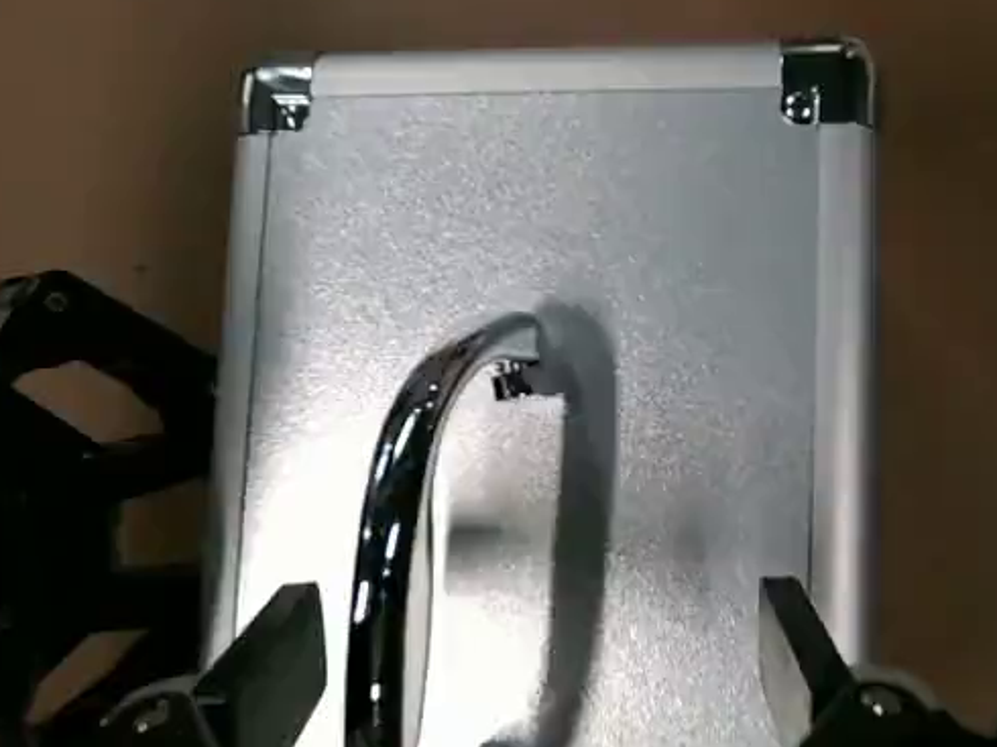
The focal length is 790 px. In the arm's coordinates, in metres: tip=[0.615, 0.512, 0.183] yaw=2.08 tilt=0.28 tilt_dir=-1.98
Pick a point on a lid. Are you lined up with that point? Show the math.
Lid: pixel (550, 395)
Going straight down, the gripper lands at: (566, 571)
Offset right in the picture ~ -0.004 m
Offset up in the picture ~ 0.039 m
Picture right, in the arm's axes = (cos(yaw), sin(yaw)) = (cos(2.08), sin(2.08)) = (-0.487, 0.873)
Picture up, in the arm's axes = (-sin(yaw), cos(yaw)) = (-0.873, -0.487)
Move = offset right * picture right + offset up * picture up = -0.004 * (-0.487, 0.873) + 0.039 * (-0.873, -0.487) = (-0.032, -0.022) m
Goal = tip + move = (0.615, 0.512) + (-0.032, -0.022) = (0.583, 0.490) m
Length of the move = sqrt((-0.032)**2 + (-0.022)**2) = 0.039 m
Lined up (within 0.02 m)? 0.039 >= 0.02, so no
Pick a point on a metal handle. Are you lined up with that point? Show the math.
Metal handle: pixel (405, 536)
Going straight down, the gripper lands at: (566, 571)
Offset right in the picture ~ -0.017 m
Offset up in the picture ~ 0.014 m
Picture right, in the arm's axes = (cos(yaw), sin(yaw)) = (cos(2.08), sin(2.08)) = (-0.487, 0.873)
Picture up, in the arm's axes = (-sin(yaw), cos(yaw)) = (-0.873, -0.487)
Move = offset right * picture right + offset up * picture up = -0.017 * (-0.487, 0.873) + 0.014 * (-0.873, -0.487) = (-0.004, -0.022) m
Goal = tip + move = (0.615, 0.512) + (-0.004, -0.022) = (0.611, 0.490) m
Length of the move = sqrt((-0.004)**2 + (-0.022)**2) = 0.022 m
Lined up (within 0.02 m)? 0.022 >= 0.02, so no
